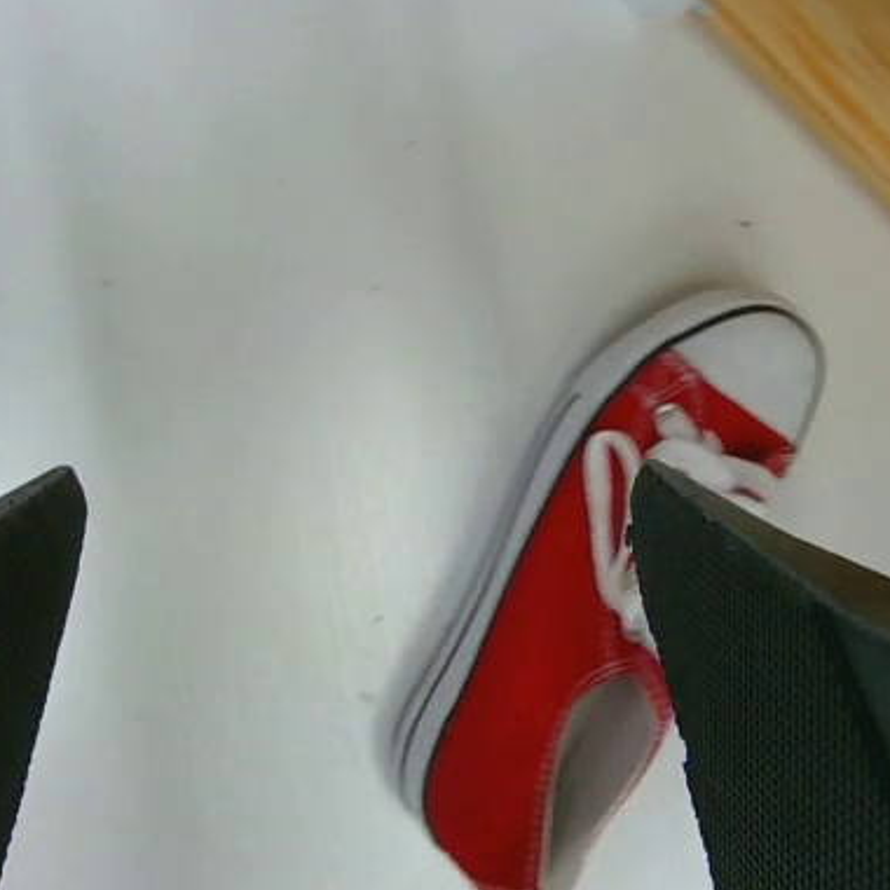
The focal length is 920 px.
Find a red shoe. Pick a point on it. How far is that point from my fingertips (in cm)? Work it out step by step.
Where the fingertips would meet: pixel (349, 484), depth ≈ 14.9 cm
Red shoe: pixel (530, 727), depth ≈ 32.9 cm
Ahead = object depth - fingertip depth = 32.9 - 14.9 = 18.0 cm
Right of the fingertips ≈ 6.3 cm
Down from the fingertips ≈ 11.0 cm
Straight-line distance = √(ahead² + right² + down²) = √(18.0² + 6.3² + 11.0²) = 22.0 cm
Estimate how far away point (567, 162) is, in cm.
36.9
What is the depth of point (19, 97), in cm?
31.0
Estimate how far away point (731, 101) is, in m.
0.39
